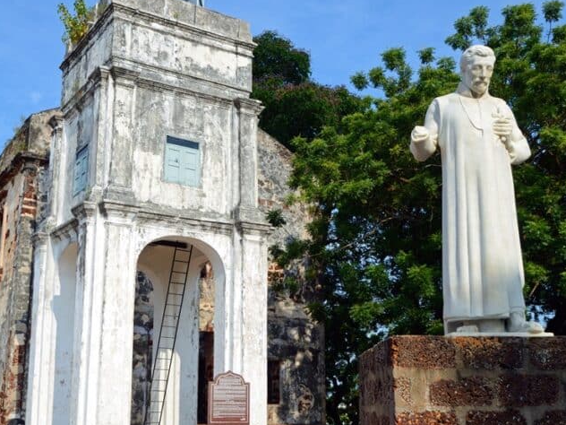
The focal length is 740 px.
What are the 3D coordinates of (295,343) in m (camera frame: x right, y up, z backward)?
(0.29, -2.93, -16.46)

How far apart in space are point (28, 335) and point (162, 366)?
300 centimetres

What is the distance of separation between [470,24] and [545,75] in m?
3.22

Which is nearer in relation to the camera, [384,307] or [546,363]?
[546,363]

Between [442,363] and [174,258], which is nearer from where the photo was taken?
[442,363]

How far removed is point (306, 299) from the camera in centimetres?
1707

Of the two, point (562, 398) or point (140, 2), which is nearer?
point (562, 398)

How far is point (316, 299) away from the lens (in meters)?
16.4

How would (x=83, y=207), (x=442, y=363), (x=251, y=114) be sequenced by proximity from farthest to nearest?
(x=251, y=114), (x=83, y=207), (x=442, y=363)

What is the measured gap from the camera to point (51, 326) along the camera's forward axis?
12.2 meters

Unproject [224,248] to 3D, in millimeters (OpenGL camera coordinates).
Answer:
(-971, -599, -12149)

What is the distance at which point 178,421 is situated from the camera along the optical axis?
43.3 ft

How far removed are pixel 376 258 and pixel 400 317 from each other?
2309mm

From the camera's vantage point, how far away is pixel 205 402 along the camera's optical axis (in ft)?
54.3

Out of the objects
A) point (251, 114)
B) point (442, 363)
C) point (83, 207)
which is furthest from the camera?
point (251, 114)

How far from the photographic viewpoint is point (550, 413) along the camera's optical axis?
401cm

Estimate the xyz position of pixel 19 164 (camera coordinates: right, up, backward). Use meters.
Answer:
(-5.51, 1.00, -15.27)

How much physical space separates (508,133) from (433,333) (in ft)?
23.0

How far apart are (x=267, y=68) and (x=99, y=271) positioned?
18.5m

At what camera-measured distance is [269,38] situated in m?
28.5

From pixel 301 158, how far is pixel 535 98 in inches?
180

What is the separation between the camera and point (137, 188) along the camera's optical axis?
1156 centimetres

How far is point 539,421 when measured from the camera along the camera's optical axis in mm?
3994
